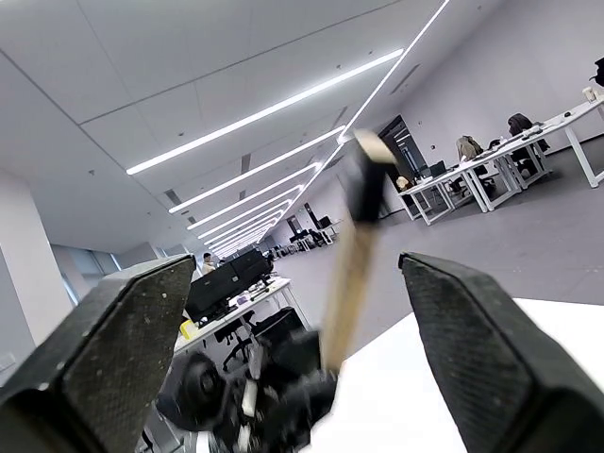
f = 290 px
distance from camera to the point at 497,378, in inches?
Somewhere near 2.2 inches.

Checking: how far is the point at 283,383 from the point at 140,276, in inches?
Straight line: 6.8 inches.

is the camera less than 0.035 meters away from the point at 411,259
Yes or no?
No.

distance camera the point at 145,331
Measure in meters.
Around 0.072 meters.

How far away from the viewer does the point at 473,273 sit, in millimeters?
72 millimeters or so.

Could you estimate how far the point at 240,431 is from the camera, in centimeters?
Roughly 20.3 centimeters from the viewpoint.

